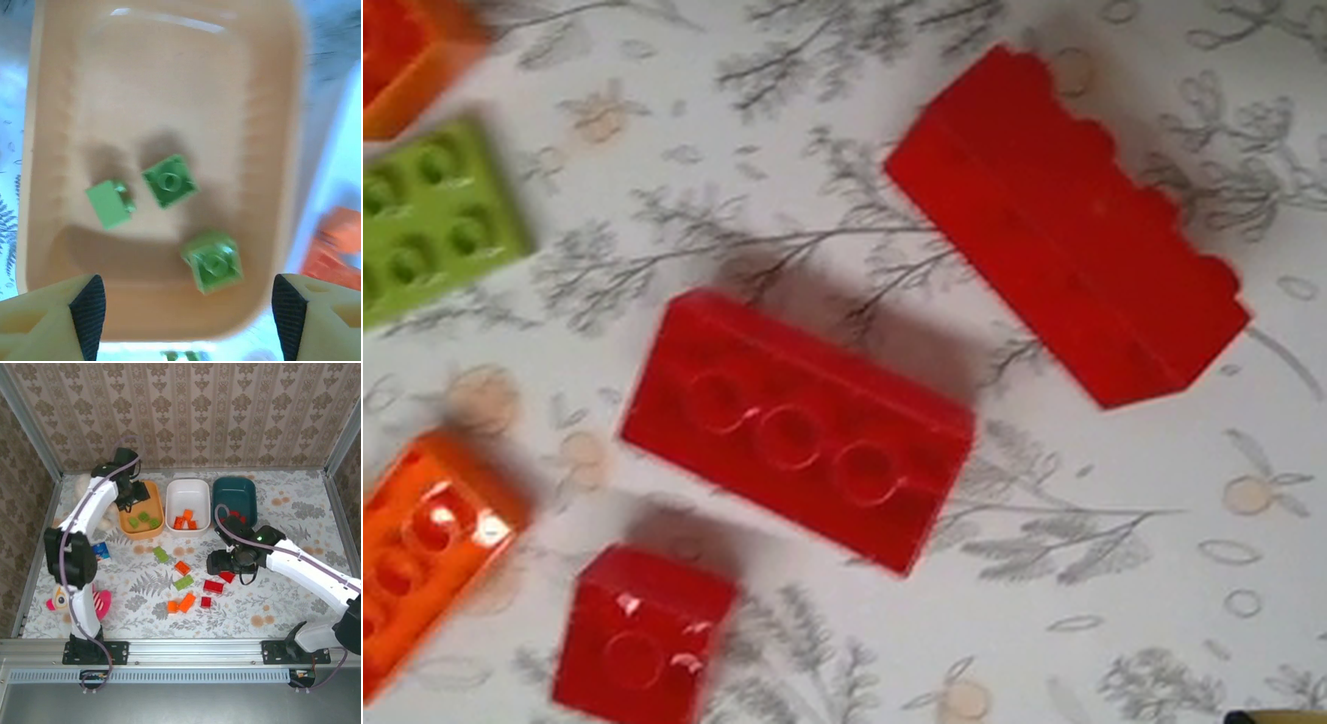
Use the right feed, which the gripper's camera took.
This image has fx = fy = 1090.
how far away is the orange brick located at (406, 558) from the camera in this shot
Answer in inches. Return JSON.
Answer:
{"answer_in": 9.7}
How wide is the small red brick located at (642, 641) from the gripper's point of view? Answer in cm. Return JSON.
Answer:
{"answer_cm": 3.0}
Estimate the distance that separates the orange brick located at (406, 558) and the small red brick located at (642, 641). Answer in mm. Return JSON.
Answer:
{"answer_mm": 62}
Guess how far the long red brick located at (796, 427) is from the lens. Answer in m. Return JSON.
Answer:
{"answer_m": 0.208}
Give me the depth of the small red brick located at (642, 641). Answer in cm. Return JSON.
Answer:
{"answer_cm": 22.4}
